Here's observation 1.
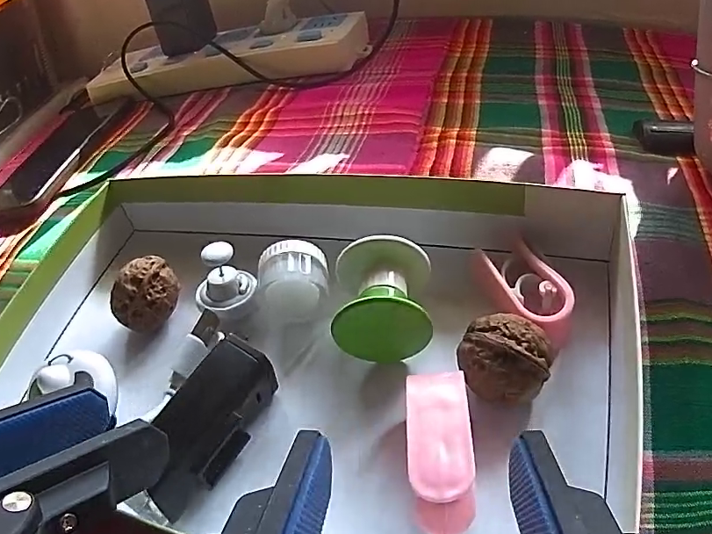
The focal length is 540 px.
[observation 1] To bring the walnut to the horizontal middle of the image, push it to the left.
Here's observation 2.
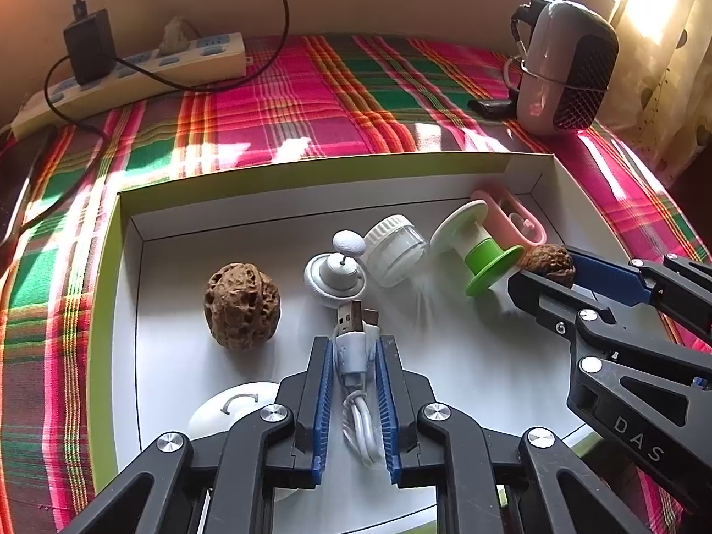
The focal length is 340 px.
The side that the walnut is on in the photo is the left.
